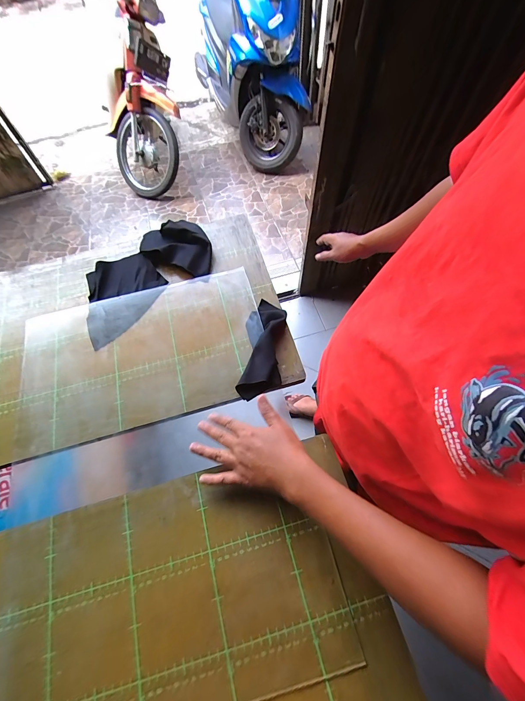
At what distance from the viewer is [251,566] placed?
1.268 feet

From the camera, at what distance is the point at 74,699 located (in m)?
0.341

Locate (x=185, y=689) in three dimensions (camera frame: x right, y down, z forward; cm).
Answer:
(-8.6, 37.7, 34.0)

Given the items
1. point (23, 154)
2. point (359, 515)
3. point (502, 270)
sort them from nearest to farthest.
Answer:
1. point (502, 270)
2. point (359, 515)
3. point (23, 154)

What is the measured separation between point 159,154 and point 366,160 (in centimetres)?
173.9

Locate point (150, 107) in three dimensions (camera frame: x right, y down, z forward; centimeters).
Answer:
(-70.4, -152.8, 193.2)

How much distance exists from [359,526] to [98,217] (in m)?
2.440

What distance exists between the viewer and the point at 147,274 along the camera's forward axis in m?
0.593

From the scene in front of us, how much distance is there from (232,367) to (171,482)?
0.632 feet

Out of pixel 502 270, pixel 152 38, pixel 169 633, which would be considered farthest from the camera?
pixel 152 38

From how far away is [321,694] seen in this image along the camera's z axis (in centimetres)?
33.4

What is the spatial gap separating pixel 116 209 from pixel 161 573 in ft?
7.633

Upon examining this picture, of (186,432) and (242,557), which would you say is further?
(186,432)

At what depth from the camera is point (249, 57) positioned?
1.839m

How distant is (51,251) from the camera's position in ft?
6.383

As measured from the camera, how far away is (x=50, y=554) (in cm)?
40.2

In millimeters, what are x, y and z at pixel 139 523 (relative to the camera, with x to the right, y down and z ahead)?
(-167, 235, 415)

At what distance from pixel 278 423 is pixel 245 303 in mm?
237

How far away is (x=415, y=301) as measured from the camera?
0.919ft

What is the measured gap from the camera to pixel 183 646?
0.357 meters

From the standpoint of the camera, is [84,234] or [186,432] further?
[84,234]

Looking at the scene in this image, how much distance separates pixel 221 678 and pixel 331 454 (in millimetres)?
279

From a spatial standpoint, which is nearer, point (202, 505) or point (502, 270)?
point (502, 270)
